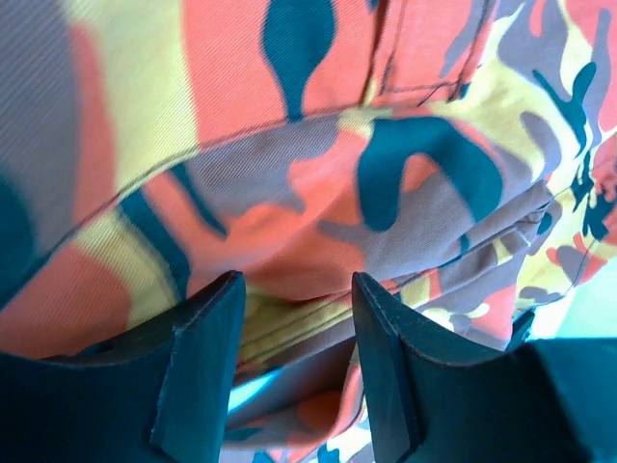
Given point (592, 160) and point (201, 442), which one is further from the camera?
point (592, 160)

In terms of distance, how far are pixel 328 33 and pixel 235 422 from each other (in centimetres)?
16.6

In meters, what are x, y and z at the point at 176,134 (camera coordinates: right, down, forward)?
(-0.036, -0.027, 0.100)

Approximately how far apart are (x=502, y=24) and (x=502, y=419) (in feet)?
0.592

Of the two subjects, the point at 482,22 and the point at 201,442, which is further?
the point at 482,22

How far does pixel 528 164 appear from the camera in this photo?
171 millimetres

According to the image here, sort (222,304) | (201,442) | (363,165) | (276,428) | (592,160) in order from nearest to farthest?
1. (201,442)
2. (222,304)
3. (363,165)
4. (276,428)
5. (592,160)

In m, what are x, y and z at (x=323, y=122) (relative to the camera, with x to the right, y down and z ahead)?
(0.004, -0.039, 0.129)

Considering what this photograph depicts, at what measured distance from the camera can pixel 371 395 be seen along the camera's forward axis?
0.341ft

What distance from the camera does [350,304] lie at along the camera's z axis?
0.525 ft

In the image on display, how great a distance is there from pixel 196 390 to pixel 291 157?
2.98 inches

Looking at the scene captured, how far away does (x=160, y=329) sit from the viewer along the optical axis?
0.088 m

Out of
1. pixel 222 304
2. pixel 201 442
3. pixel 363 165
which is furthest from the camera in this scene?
pixel 363 165

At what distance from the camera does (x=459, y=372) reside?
45mm

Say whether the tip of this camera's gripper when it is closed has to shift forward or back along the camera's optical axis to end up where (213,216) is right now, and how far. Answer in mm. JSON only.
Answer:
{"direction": "back", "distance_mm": 33}

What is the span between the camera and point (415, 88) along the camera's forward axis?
147 millimetres

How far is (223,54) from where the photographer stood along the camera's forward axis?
0.099m

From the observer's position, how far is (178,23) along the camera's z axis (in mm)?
89

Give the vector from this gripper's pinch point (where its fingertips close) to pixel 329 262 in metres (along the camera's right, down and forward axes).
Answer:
(0.013, -0.006, 0.001)

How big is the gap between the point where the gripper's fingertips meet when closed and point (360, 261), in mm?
27

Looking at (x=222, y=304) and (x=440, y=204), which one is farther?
(x=440, y=204)

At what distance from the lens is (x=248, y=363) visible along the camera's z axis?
0.484 ft

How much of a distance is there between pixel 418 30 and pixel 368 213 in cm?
6.8

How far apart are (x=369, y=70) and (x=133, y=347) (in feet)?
0.375

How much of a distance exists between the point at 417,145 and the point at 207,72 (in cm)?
8.7

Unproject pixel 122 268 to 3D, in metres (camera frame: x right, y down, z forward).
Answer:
(-0.050, 0.008, 0.099)

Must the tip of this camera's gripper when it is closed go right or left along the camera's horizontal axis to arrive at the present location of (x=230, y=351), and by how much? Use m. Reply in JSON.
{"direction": "left", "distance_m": 0.021}
